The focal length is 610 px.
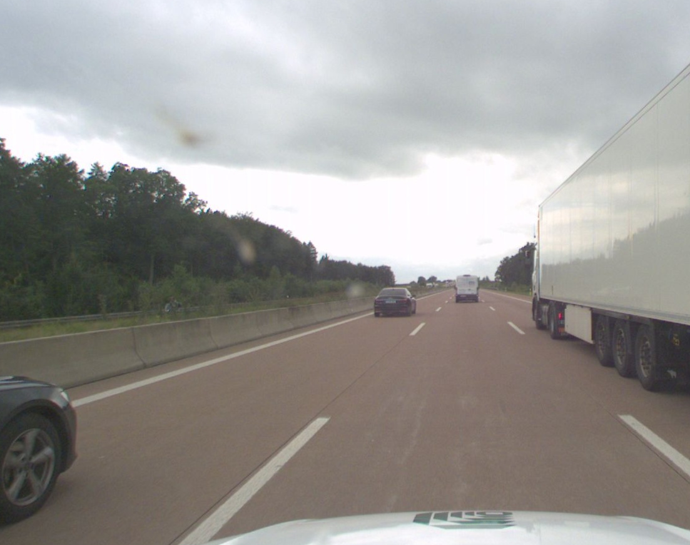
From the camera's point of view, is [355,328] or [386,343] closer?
[386,343]

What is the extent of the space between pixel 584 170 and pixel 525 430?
7253 mm

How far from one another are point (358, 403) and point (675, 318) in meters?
4.08

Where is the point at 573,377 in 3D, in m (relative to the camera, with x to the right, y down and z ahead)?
(3.71, 1.69, 9.32)

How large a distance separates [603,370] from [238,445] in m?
6.75

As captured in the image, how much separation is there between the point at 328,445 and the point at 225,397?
133 inches

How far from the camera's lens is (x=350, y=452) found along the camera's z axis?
5727mm

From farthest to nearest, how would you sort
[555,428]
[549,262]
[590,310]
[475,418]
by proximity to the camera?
[549,262]
[590,310]
[475,418]
[555,428]

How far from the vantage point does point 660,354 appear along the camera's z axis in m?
7.45

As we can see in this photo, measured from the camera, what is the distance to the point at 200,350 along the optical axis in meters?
15.1

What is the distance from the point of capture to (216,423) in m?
7.28

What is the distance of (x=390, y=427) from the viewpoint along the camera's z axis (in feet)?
21.7

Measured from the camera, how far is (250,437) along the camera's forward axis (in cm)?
647

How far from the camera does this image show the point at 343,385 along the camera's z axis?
9.56 m

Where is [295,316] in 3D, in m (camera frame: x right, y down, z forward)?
(-1.72, 1.66, 23.71)

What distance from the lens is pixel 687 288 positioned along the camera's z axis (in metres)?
6.17

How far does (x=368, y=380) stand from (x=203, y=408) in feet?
9.10

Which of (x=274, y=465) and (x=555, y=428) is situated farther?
(x=555, y=428)

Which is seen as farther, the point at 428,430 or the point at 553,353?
the point at 553,353

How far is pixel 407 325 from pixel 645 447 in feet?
60.7

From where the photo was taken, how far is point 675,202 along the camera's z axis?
6.55 m

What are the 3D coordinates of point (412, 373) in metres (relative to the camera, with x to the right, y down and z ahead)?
(1.21, 1.74, 10.47)

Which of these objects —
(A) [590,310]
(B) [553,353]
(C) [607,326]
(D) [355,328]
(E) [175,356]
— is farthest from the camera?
(D) [355,328]
